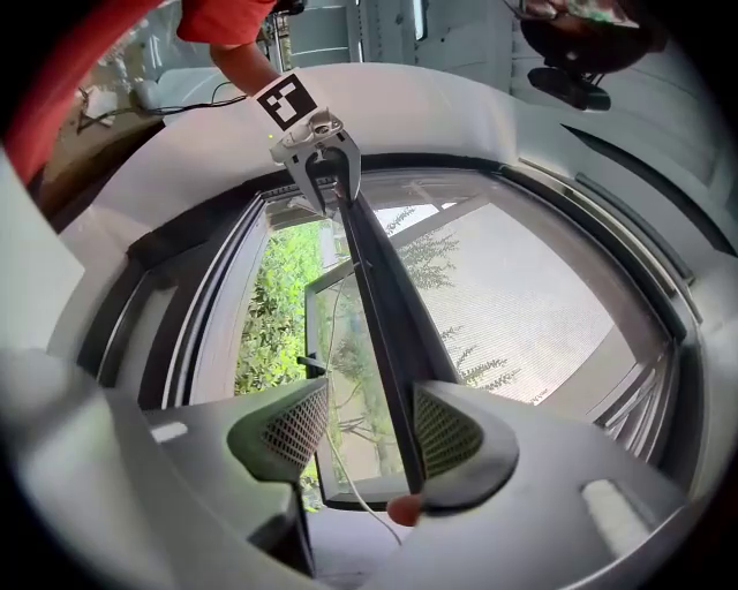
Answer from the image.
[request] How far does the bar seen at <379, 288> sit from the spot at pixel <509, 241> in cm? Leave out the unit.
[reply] 50.1
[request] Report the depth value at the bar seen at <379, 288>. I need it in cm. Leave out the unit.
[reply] 12.6
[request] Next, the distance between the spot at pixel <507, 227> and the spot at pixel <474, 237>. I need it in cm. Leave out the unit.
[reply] 11.4
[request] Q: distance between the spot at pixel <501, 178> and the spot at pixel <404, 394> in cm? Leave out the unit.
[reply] 68.5
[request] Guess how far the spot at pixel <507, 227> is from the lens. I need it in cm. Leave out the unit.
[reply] 42.3
